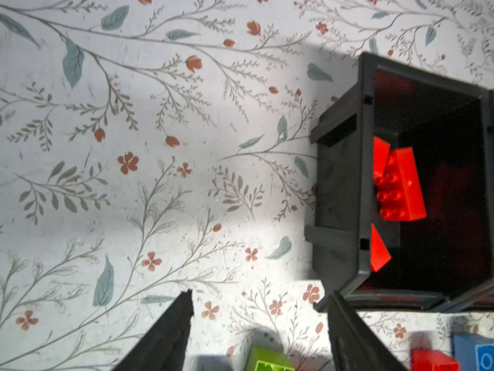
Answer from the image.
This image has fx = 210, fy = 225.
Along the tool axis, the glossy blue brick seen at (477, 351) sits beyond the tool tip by 2.1 inches.
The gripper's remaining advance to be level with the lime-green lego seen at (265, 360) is 1.0 inches.
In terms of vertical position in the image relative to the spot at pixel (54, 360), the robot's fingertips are further up.
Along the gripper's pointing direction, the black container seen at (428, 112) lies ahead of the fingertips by 5.4 inches.
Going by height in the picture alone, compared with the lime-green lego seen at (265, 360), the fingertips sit higher.
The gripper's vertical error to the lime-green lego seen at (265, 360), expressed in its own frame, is 4.0 inches down.
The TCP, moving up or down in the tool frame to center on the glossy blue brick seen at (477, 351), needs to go 5.7 inches down.
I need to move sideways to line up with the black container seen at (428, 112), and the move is 6.2 inches right.
